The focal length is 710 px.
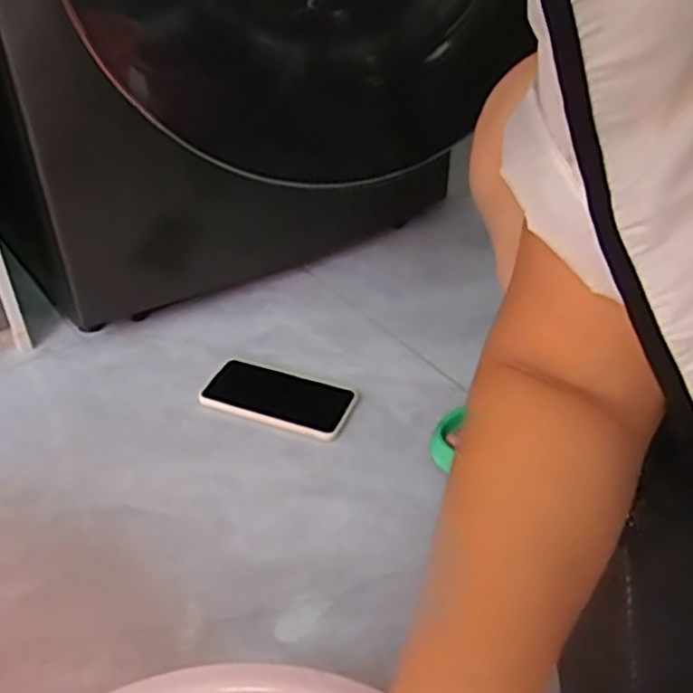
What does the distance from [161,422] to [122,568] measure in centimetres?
17.7

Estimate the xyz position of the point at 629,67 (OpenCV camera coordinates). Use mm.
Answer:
(84, -82, 209)

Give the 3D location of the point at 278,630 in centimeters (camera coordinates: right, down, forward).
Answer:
(-5.6, 23.2, 57.7)

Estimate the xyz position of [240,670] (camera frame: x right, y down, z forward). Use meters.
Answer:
(-0.060, 0.182, 0.395)

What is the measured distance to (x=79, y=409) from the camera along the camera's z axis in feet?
2.551

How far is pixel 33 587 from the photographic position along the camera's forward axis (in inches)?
23.82

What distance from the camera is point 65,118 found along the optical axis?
83.9 centimetres

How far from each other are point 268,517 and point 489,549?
15.75 inches

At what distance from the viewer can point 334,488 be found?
0.694 m

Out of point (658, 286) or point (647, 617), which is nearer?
point (658, 286)

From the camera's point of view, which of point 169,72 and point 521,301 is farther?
point 169,72

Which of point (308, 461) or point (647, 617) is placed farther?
point (308, 461)

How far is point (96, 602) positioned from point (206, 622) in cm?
9.8

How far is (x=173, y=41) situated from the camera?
105.8 cm

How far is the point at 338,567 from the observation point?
62.2cm

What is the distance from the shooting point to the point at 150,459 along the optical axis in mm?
722

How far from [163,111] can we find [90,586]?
2.254ft

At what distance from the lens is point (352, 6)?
0.914 metres

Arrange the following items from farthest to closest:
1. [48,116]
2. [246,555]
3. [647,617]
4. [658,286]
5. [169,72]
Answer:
1. [169,72]
2. [48,116]
3. [246,555]
4. [647,617]
5. [658,286]

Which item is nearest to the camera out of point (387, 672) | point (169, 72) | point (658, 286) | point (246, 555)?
point (658, 286)

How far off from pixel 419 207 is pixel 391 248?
8.5 cm

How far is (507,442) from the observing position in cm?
33.2

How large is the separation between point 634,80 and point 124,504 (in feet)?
1.978
